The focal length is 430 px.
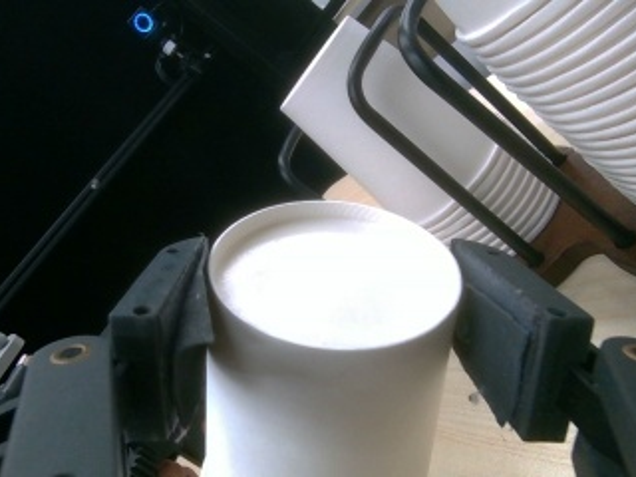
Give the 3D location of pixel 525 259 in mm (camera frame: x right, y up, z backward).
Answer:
(93, -9, -201)

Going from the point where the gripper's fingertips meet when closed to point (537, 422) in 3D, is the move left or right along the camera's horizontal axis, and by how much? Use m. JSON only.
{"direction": "right", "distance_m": 0.033}

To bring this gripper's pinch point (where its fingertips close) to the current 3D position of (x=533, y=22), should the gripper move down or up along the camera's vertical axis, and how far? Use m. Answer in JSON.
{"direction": "up", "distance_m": 0.066}

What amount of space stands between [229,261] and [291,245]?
0.01 m

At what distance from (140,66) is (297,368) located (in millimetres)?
1450

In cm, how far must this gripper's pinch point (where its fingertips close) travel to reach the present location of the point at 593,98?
9.7

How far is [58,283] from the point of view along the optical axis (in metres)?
1.23

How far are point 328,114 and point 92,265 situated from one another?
1.27 m

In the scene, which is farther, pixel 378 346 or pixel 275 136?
pixel 275 136

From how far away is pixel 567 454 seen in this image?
15.3 cm

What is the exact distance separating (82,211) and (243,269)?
134.9 centimetres

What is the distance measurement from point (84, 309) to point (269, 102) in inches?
34.47

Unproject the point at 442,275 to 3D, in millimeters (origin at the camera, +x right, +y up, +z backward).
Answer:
(24, -7, -85)

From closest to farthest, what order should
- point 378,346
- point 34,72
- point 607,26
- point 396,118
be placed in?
point 378,346, point 607,26, point 396,118, point 34,72

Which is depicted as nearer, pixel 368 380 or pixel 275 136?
pixel 368 380

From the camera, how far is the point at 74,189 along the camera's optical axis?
1.23 meters

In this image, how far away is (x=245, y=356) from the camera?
7.0cm

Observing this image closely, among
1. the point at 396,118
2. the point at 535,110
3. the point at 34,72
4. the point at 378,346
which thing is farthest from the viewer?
the point at 34,72

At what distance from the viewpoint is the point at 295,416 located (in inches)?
2.76

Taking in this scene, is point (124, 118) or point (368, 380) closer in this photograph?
point (368, 380)

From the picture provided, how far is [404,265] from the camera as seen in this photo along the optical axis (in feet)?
0.28

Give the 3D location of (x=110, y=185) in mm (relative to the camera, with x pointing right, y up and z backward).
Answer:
(-633, 161, -1271)

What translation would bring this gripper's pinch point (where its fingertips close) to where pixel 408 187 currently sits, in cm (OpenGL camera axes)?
(4.1, 3.0, -9.5)

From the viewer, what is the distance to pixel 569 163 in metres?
0.22

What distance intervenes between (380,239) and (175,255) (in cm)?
4.2

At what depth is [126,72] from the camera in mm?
1279

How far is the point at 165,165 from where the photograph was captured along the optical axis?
4.373 ft
